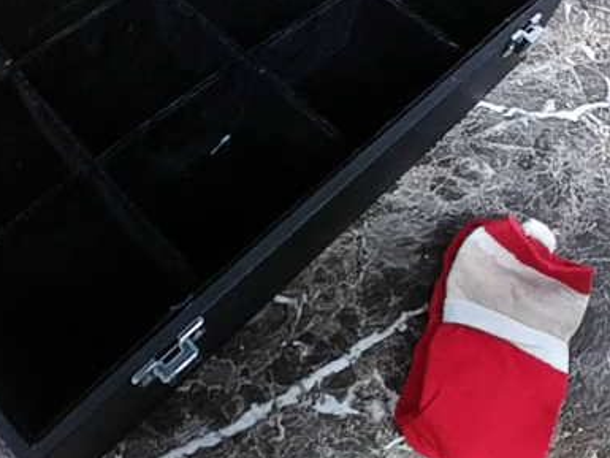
Prompt: How far is point (40,0) away from point (447,217)?
A) 45.7 centimeters
B) 27.1 centimeters
C) 76.9 centimeters
Response: B

Prompt: Distance of point (40,0) from the lens?
A) 28.3 centimeters
B) 19.5 centimeters
C) 13.4 centimeters
Response: A

Prompt: depth of point (460,414)
A) 21.5 centimeters
B) 82.1 centimeters
C) 42.0 centimeters
D) 160.3 centimeters
Response: A

Prompt: Pick the farther one: point (447,217) or point (222,400).
A) point (222,400)
B) point (447,217)
Response: B

